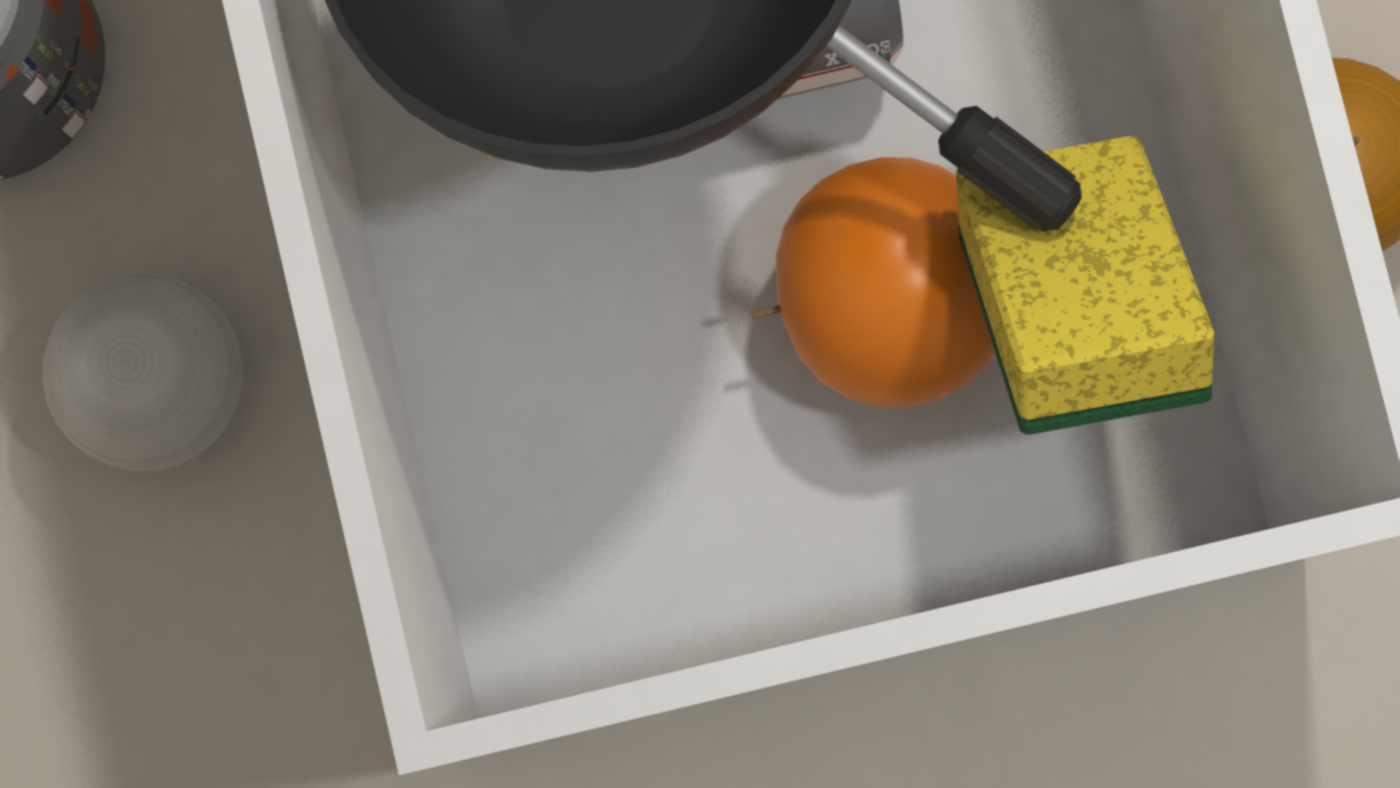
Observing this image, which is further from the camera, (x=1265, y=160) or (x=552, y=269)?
(x=552, y=269)

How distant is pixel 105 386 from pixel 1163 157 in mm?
372

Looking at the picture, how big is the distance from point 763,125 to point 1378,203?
0.213 m

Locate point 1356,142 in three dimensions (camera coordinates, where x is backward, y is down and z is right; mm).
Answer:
(-1047, -82, 214)

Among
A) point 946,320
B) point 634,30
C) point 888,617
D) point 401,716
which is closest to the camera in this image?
point 401,716

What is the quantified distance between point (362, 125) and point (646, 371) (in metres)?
0.132

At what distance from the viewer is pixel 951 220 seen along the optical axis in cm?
104.0

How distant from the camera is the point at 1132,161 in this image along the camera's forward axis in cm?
101.1

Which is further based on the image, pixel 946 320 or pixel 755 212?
pixel 755 212

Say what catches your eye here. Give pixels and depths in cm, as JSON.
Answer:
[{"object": "sponge", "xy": [1090, 297], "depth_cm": 97.3}]

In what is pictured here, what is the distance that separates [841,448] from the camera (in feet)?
3.641

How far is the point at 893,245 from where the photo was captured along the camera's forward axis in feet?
3.389

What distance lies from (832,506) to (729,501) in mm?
36

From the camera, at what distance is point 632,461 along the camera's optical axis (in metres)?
1.109

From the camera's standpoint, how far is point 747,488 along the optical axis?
1109mm

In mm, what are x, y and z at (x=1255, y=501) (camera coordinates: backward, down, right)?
(-1108, 37, 192)

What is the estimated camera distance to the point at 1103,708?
110.4 centimetres

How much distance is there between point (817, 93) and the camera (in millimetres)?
1122
